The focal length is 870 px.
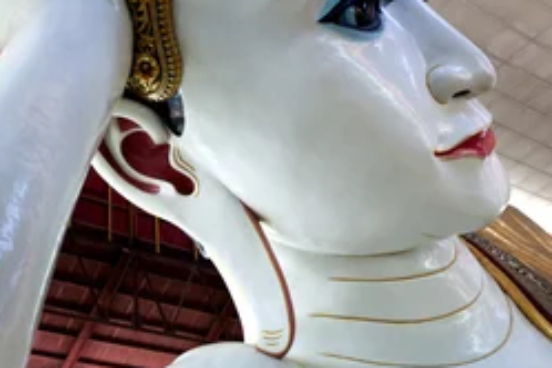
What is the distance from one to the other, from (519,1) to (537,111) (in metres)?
1.75

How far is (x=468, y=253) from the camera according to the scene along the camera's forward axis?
1651 millimetres

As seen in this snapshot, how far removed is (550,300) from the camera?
177cm

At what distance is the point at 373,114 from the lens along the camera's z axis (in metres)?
1.33

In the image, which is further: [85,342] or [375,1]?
[85,342]

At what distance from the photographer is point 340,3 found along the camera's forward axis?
4.40 ft

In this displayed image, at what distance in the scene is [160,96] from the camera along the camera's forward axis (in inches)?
56.8

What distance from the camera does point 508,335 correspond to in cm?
158

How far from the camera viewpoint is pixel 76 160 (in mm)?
1051

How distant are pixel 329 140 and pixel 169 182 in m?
0.37

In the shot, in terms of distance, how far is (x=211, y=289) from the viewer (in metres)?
9.28

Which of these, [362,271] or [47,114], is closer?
[47,114]

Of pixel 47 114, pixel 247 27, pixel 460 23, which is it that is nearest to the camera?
pixel 47 114

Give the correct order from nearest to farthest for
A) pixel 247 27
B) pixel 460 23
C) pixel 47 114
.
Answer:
pixel 47 114, pixel 247 27, pixel 460 23

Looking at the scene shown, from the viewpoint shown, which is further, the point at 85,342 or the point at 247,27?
the point at 85,342

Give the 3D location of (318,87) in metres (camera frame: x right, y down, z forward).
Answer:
(0.07, -0.15, 1.33)

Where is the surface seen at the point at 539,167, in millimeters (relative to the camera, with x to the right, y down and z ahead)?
(3218, -201, 10429)

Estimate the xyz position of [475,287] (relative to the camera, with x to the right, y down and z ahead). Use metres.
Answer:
(0.37, 0.19, 1.58)

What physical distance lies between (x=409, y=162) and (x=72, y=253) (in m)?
7.04

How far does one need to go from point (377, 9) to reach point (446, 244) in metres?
0.45

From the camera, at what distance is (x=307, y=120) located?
52.9 inches

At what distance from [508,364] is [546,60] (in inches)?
317

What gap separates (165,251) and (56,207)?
7405 millimetres
